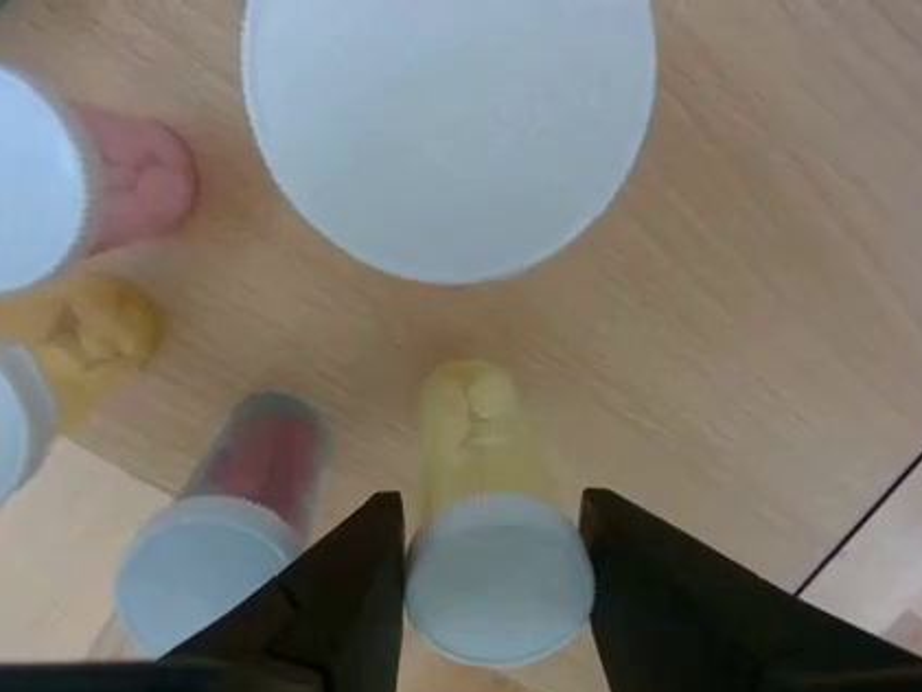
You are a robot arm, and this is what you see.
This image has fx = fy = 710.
### How would the gripper need to translate, in its own coordinates, for its tips to touch the small yellowish bottle at column 485, row 439? No need to be exact.
0 cm left, then 1 cm up, then 1 cm forward

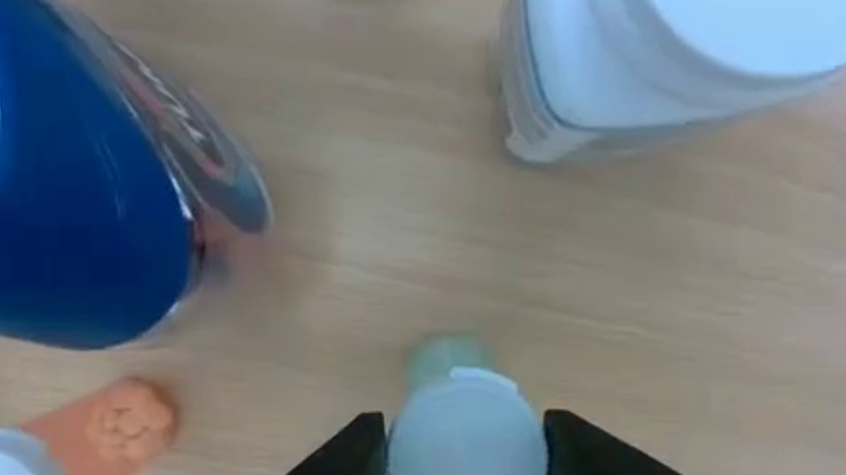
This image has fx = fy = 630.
### How would the gripper need to translate, in its own coordinates, for its tips to touch the white bottle at column 691, row 55? No need to be exact.
2 cm right, then 6 cm up, then 2 cm back

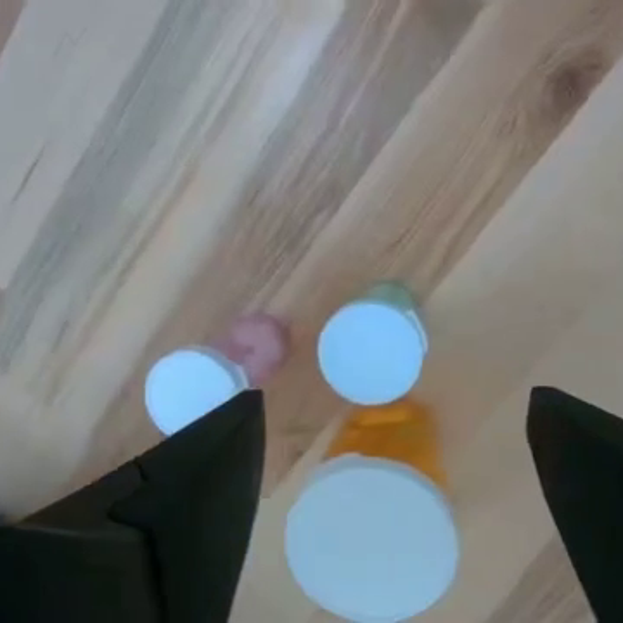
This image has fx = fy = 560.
### How would the gripper need to translate, in its own coordinates, for its tips to touch the greenish bottle at column 372, row 348? No need to be exact.
0 cm left, then 0 cm up, then 3 cm forward

